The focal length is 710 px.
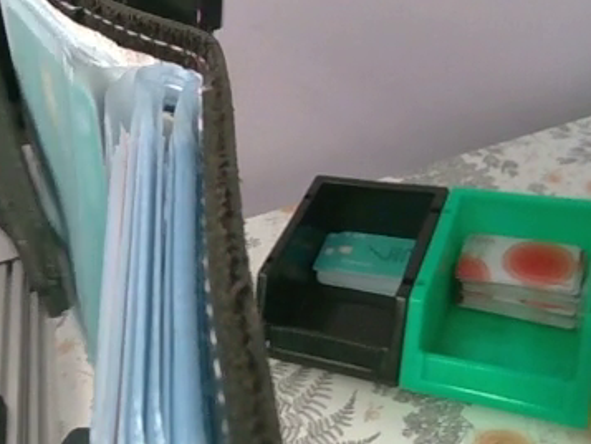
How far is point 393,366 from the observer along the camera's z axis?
21.53 inches

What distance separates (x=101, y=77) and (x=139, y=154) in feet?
0.069

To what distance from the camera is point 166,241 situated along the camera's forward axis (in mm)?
72

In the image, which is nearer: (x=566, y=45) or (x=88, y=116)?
(x=88, y=116)

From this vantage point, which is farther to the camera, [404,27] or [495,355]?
[404,27]

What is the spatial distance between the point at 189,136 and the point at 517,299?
558 millimetres

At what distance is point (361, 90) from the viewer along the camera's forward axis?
2.588 feet

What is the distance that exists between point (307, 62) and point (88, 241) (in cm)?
66.2

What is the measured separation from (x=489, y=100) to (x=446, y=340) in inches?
13.57

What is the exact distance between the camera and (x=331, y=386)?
0.585 m

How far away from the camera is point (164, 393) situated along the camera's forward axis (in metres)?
0.062

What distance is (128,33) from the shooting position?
9.6 centimetres

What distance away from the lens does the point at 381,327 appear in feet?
2.025

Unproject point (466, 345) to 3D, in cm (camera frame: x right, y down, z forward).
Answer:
(13.1, 9.8, 60.1)

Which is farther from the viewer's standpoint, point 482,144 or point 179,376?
point 482,144

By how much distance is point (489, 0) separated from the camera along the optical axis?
0.777 m

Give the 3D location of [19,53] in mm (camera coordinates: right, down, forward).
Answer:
(-45, -27, 109)

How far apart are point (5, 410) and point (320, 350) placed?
0.912 ft

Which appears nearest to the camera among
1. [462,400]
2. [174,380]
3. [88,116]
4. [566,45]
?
[174,380]

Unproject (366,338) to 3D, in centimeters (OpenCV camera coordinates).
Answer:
(5.5, 9.6, 60.8)

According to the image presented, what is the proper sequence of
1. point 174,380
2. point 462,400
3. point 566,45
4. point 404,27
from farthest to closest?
point 566,45 → point 404,27 → point 462,400 → point 174,380

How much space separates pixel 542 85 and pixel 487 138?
0.080 m

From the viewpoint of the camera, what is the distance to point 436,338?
23.23 inches
